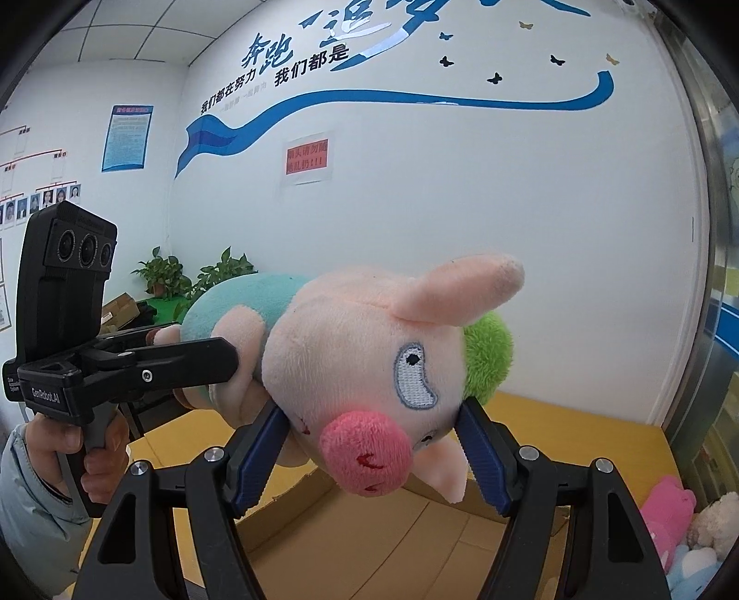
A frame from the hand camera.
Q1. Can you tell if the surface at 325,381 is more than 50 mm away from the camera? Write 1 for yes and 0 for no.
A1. 1

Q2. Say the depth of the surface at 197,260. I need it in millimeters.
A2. The camera is 1582 mm from the surface at 197,260.

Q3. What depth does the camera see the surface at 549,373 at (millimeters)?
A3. The surface at 549,373 sits about 694 mm away.

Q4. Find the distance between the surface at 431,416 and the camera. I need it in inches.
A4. Around 3.5 in.

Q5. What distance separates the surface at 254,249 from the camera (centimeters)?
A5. 122.6 cm or so.

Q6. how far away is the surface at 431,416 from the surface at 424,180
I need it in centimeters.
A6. The distance is about 81.4 cm.

